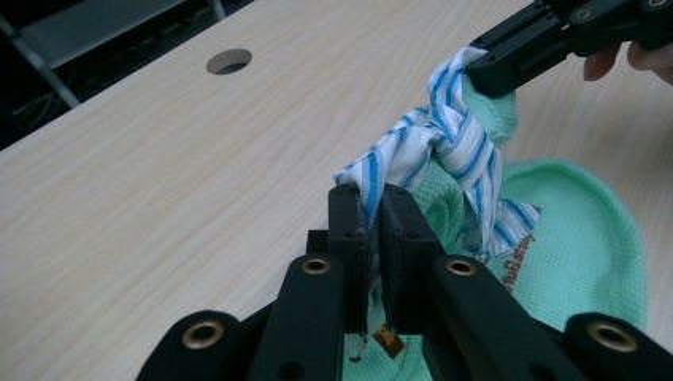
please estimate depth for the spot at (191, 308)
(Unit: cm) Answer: ~20.1 centimetres.
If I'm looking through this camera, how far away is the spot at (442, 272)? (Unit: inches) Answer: ~2.7 inches.
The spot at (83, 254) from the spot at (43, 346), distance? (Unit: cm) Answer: ~5.9 centimetres.
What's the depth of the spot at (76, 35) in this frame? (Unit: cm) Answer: ~132.5 centimetres.
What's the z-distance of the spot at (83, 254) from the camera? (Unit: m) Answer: ~0.233 metres.
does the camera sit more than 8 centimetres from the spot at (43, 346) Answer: Yes.
